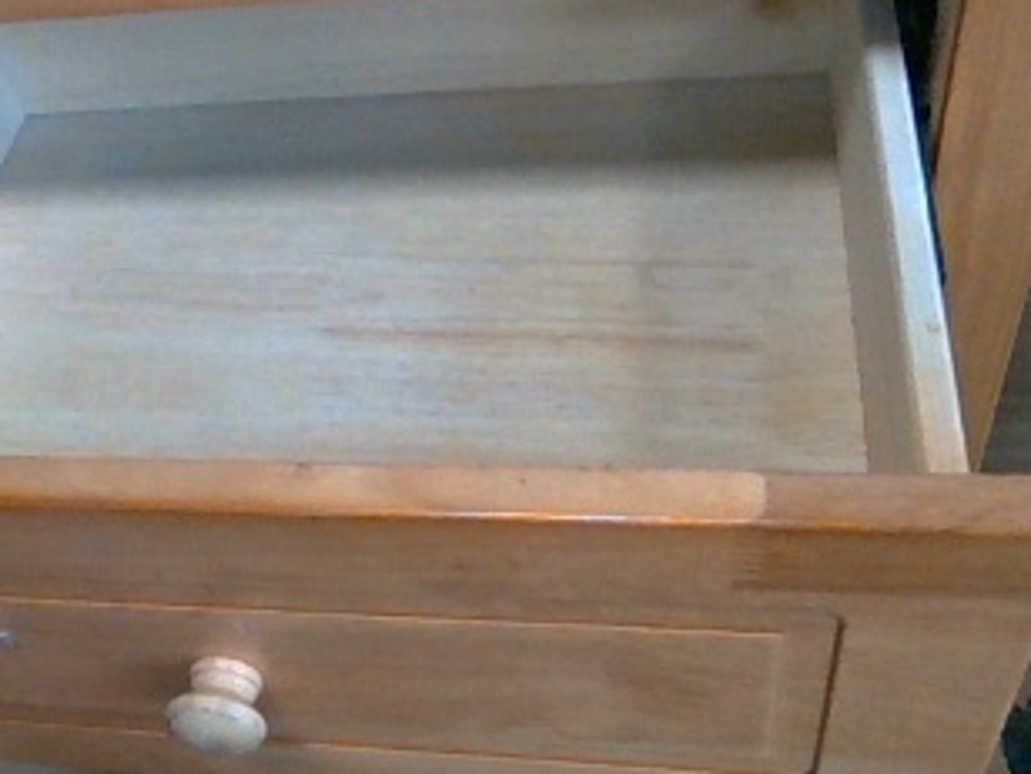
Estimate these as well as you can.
(1) How wide should I open the fingers to get around the round wooden knob (cm)?
Solution: 2 cm
